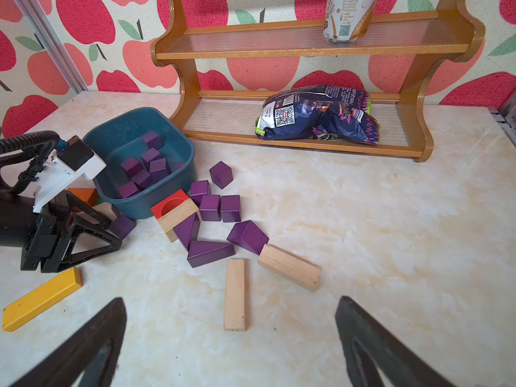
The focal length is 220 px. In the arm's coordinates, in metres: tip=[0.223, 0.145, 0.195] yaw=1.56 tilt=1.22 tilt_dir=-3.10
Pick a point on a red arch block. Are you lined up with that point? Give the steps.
Red arch block: pixel (173, 205)
Spot straight below the gripper: (253, 367)
Gap right in the image ≈ -0.118 m
Gap up in the image ≈ 0.195 m
Image right, in the arm's axes = (cos(yaw), sin(yaw)) = (cos(1.56), sin(1.56)) = (0.011, 1.000)
Image up, in the arm's axes = (-sin(yaw), cos(yaw)) = (-1.000, 0.011)
Move = gap right * image right + gap up * image up = -0.118 * (0.011, 1.000) + 0.195 * (-1.000, 0.011) = (-0.196, -0.116) m
New position = tip + move = (0.223, 0.145) + (-0.196, -0.116) = (0.027, 0.029) m
Length of the move = sqrt((-0.196)^2 + (-0.116)^2) = 0.228 m
Lined up (within 0.02 m)? 0.228 >= 0.02, so no
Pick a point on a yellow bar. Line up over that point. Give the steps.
Yellow bar: pixel (41, 298)
Spot straight below the gripper: (253, 367)
Gap right in the image ≈ -0.277 m
Gap up in the image ≈ 0.066 m
Image right, in the arm's axes = (cos(yaw), sin(yaw)) = (cos(1.56), sin(1.56)) = (0.011, 1.000)
Image up, in the arm's axes = (-sin(yaw), cos(yaw)) = (-1.000, 0.011)
Move = gap right * image right + gap up * image up = -0.277 * (0.011, 1.000) + 0.066 * (-1.000, 0.011) = (-0.069, -0.276) m
New position = tip + move = (0.223, 0.145) + (-0.069, -0.276) = (0.154, -0.131) m
Length of the move = sqrt((-0.069)^2 + (-0.276)^2) = 0.284 m
Already lined up (within 0.02 m)? 0.284 >= 0.02, so no
